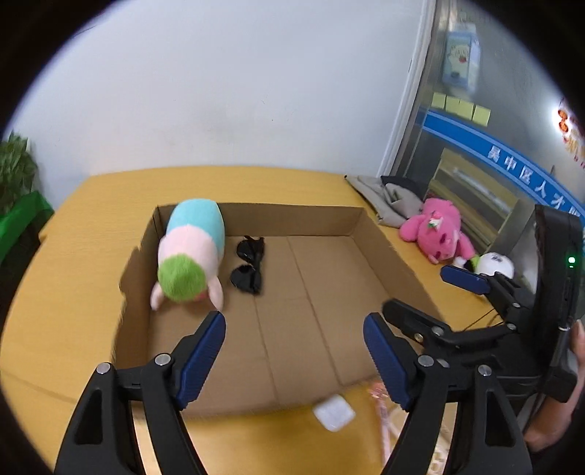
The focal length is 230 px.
Say the depth of the point at (x=393, y=108).
Depth: 78.4 cm.

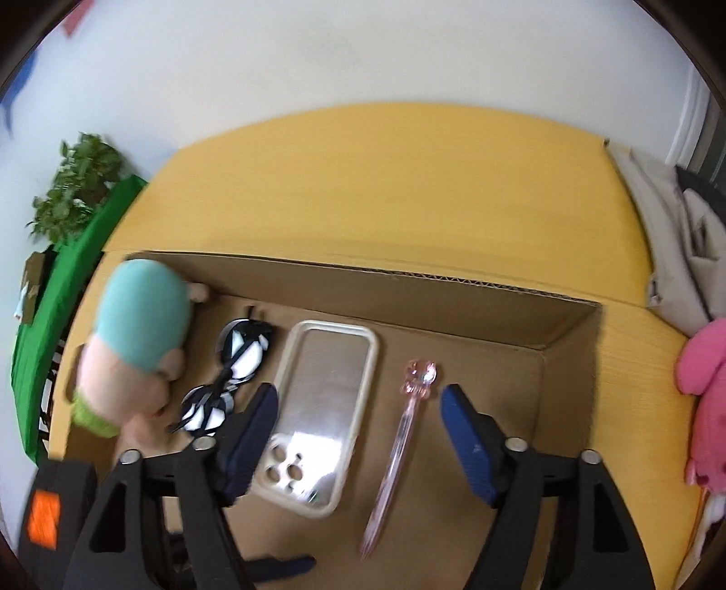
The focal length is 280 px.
Say the depth of the point at (x=196, y=458).
Depth: 6.6 cm.

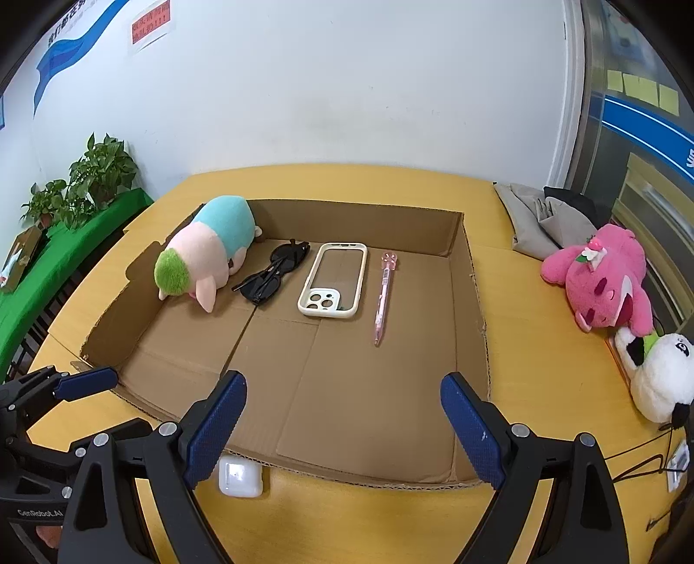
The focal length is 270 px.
Say the depth of the point at (x=157, y=164).
Depth: 82.8 cm.

